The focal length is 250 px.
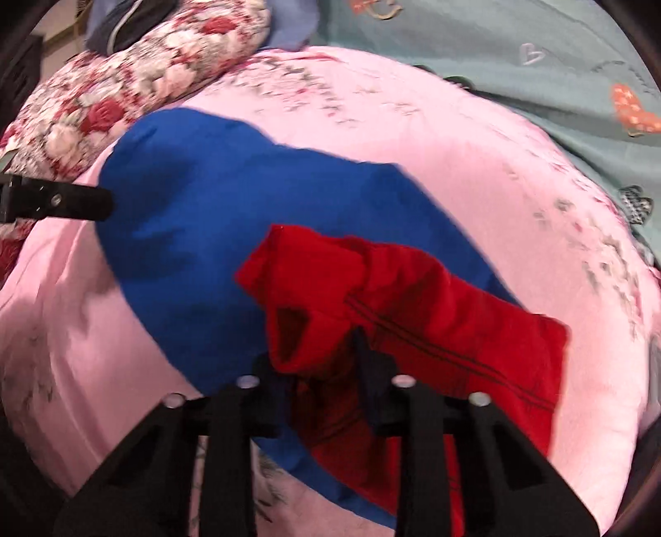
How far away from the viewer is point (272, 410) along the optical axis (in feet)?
0.212

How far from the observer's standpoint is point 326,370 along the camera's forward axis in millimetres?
96

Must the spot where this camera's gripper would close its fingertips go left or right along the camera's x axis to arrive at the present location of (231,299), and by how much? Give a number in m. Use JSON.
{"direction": "left", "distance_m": 0.058}

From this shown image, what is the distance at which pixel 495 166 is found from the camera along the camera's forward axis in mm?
256

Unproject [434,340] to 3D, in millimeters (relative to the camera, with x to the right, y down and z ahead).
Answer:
(48, 32, 104)

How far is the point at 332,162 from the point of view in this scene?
198 millimetres

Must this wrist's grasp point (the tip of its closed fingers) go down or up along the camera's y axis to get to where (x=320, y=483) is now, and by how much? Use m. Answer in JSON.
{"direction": "down", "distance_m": 0.062}

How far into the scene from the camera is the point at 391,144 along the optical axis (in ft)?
0.828

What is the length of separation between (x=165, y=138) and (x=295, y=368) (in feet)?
0.725

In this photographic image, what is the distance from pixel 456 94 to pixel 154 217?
489 mm

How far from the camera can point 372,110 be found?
291 millimetres

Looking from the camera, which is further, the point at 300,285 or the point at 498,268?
the point at 498,268

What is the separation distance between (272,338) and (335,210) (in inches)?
4.22

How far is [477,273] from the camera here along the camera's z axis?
0.156 m

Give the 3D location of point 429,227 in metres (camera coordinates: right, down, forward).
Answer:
(0.073, -0.030, 0.171)

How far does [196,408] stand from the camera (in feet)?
0.211

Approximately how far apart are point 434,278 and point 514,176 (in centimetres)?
27.2

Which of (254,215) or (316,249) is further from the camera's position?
(254,215)

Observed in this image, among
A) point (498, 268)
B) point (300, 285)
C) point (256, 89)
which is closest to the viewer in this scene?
point (300, 285)

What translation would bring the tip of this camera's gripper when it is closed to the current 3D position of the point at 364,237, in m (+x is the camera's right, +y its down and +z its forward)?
(0.023, -0.058, 0.036)

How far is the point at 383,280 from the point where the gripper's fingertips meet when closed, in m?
0.041

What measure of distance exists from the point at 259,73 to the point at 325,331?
477mm

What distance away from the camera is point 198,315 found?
0.441 ft

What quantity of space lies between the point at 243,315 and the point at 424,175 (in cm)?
20.9

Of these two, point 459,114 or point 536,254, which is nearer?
point 536,254

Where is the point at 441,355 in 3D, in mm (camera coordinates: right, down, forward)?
(51, 38, 101)

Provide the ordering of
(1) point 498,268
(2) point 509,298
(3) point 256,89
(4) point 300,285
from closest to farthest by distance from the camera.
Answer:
(4) point 300,285 < (2) point 509,298 < (1) point 498,268 < (3) point 256,89
